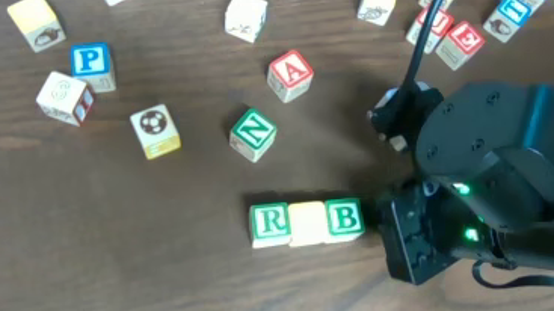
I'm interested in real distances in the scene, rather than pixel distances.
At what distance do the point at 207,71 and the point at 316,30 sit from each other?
11.7 cm

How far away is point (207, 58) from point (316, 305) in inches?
9.61

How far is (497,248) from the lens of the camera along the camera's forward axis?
0.286m

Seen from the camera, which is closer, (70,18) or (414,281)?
(414,281)

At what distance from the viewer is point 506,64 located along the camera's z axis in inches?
20.02

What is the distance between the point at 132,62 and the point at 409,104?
0.843 feet

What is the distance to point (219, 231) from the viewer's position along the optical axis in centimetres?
41.1

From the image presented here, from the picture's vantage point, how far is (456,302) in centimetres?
41.3

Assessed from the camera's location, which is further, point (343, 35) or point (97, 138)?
point (343, 35)

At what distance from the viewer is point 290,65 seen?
0.438 metres

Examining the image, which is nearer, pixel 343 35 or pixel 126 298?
pixel 126 298

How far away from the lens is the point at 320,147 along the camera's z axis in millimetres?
449

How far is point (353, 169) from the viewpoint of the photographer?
44.5 centimetres

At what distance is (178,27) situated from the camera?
18.62 inches

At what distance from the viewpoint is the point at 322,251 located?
0.416 metres

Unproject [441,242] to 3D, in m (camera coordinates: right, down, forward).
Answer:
(0.111, 0.059, 0.323)

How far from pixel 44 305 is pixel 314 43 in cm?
32.9

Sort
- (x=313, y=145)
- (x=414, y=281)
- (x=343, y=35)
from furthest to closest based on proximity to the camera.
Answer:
(x=343, y=35) > (x=313, y=145) > (x=414, y=281)

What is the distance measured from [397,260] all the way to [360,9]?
26.9 cm

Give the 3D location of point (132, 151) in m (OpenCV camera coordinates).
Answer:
(-0.123, -0.003, 0.425)

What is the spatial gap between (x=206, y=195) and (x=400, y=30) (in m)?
0.262

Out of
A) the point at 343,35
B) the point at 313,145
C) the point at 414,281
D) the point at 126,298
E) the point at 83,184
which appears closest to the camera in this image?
the point at 414,281

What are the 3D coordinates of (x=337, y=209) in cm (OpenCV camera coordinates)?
(5.0, 4.4, 39.8)
